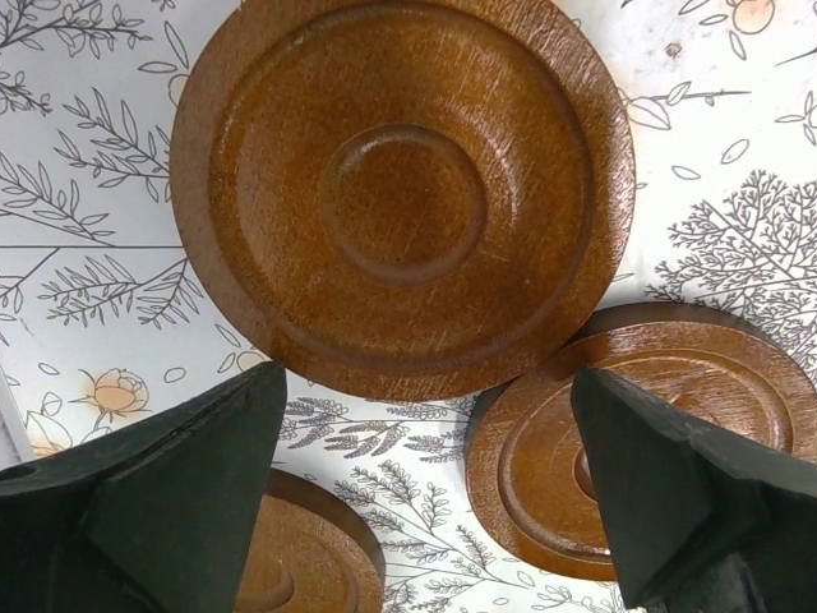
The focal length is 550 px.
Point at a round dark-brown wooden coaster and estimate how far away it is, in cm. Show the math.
Location: (402, 158)
Edge pixels: (174, 199), (632, 199)
Size in pixels = 632 - 174 = 458 px
Physical size: about 11.2 cm
Distance = focal length * physical size / size in pixels = 550 * 11.2 / 458 = 13.4 cm
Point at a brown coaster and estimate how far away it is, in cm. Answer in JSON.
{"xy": [313, 571], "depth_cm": 20.3}
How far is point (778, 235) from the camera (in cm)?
14.4
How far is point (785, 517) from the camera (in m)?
0.062
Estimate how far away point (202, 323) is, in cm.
16.0
